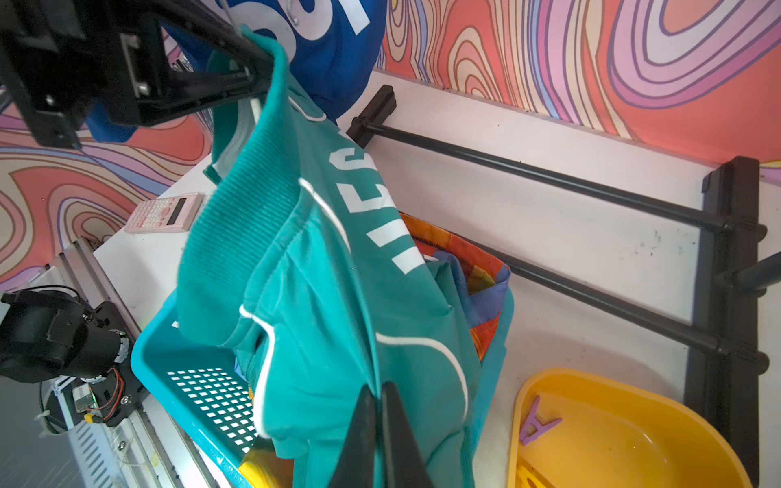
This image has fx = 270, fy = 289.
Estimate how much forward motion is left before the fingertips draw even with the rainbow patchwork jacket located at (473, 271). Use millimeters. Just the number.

170

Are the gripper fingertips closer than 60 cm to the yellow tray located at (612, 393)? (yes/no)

yes

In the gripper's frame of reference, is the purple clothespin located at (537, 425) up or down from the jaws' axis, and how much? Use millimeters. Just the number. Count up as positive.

-206

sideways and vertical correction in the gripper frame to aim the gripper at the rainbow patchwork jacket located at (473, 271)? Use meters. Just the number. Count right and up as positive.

[0.09, -0.06]

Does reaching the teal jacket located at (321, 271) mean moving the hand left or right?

left

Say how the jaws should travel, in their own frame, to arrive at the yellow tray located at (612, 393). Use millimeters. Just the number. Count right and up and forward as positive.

[224, -148, 114]

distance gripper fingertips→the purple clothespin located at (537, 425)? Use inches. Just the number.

12

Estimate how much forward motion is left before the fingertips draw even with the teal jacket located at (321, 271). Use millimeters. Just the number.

36

